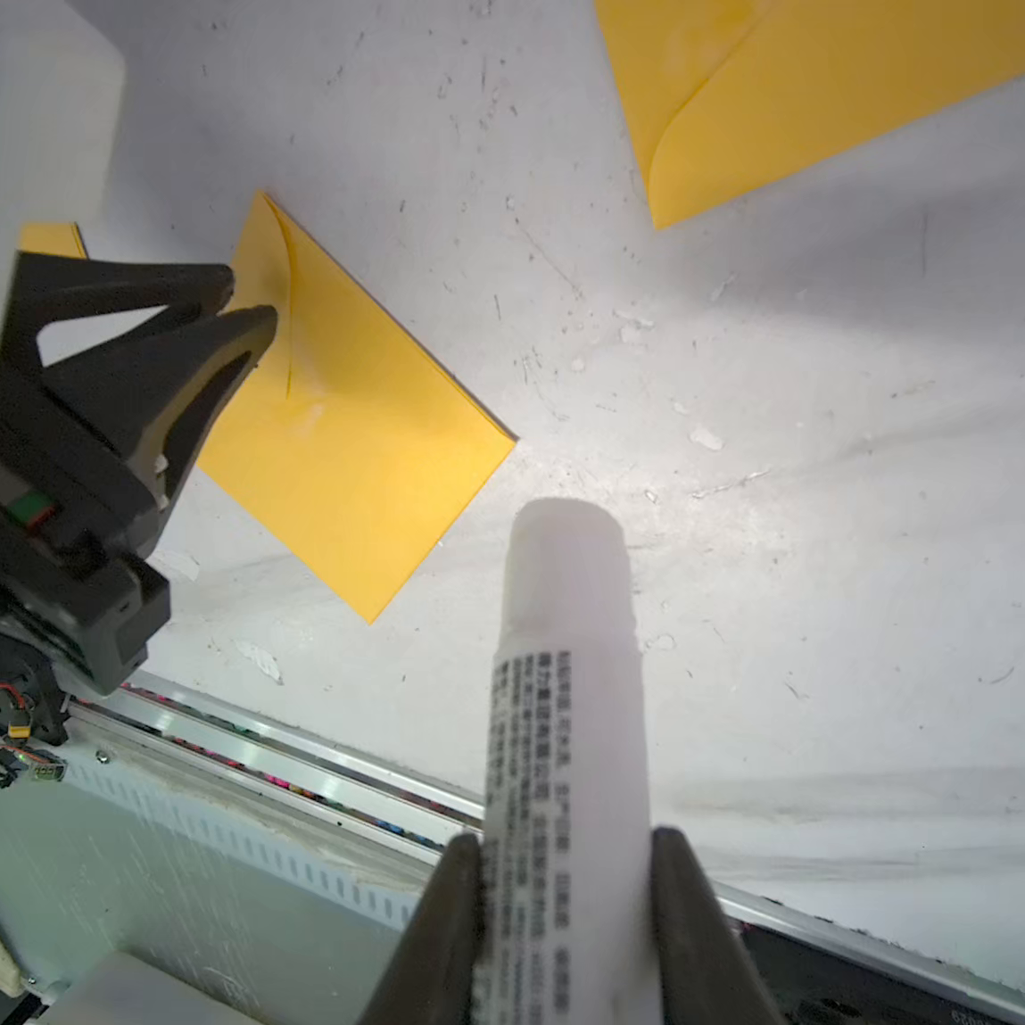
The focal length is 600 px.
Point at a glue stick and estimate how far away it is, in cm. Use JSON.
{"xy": [567, 964], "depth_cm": 6.8}
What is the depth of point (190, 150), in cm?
19.1
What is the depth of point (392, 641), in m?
0.26
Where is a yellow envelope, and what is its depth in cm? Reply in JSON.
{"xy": [353, 448], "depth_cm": 22.0}
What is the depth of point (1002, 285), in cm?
14.2
